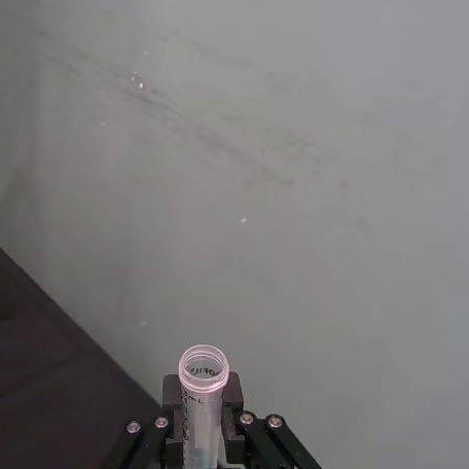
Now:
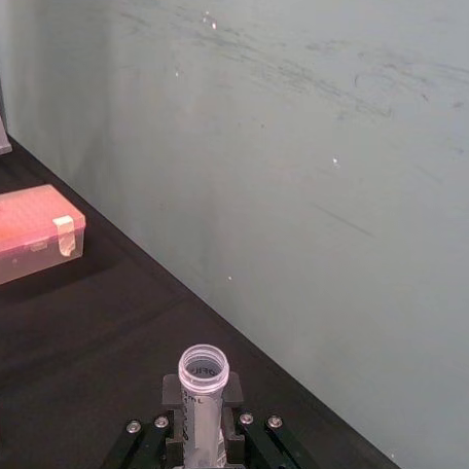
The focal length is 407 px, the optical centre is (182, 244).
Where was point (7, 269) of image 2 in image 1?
out of view
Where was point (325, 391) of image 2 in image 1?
hidden
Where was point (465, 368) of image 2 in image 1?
[350, 416]
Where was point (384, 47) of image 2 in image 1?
[285, 127]
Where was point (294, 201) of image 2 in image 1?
[207, 253]
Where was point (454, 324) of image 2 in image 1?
[341, 375]
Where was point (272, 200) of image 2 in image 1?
[186, 251]
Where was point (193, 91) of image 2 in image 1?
[118, 141]
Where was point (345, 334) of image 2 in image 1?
[249, 383]
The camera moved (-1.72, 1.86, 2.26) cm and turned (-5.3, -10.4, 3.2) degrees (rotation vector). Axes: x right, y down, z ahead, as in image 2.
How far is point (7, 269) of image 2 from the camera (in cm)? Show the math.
Same point in image 1: out of view, so can't triangulate
Depth by eye ≈ 41.0 cm
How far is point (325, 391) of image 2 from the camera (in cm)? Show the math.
Same point in image 1: hidden, so can't triangulate
Depth by eye ≈ 83.9 cm
